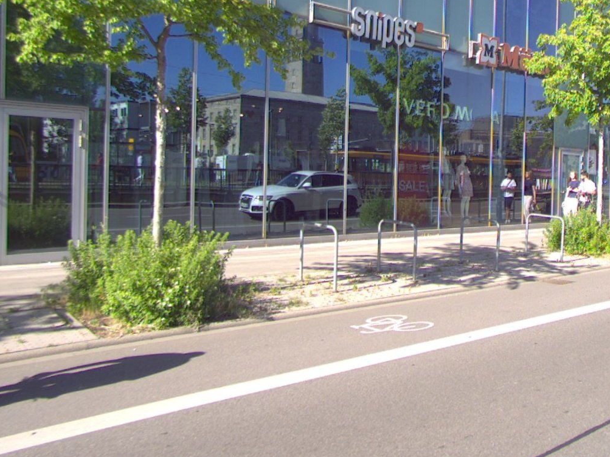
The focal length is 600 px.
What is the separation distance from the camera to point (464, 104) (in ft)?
54.9

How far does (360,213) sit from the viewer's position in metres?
19.0

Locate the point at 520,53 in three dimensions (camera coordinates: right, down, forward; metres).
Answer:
(5.97, -4.66, 15.85)

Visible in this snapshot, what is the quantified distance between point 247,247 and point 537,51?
790 centimetres

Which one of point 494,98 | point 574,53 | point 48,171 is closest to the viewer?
point 48,171

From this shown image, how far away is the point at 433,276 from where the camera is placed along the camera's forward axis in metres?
9.34

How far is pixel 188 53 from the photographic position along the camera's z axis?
1104cm

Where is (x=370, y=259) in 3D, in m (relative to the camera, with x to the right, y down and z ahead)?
(1.20, 0.53, 10.80)

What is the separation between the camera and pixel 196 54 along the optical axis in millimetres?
11105

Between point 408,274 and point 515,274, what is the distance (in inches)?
71.8

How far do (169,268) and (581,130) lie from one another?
1579cm

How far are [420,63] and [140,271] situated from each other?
1325 cm

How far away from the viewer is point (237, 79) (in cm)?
747

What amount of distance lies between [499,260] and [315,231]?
235 inches

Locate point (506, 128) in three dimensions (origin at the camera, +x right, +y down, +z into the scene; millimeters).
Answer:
(7408, -3517, 21339)

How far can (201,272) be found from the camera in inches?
263

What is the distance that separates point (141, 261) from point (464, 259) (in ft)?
20.8

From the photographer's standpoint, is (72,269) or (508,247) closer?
(72,269)

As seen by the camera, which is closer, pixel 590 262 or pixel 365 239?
pixel 590 262

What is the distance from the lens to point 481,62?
51.2 feet

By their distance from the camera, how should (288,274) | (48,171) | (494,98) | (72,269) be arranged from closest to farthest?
(72,269) → (288,274) → (48,171) → (494,98)

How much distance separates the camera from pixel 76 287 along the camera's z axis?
24.6ft

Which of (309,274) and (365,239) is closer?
(309,274)
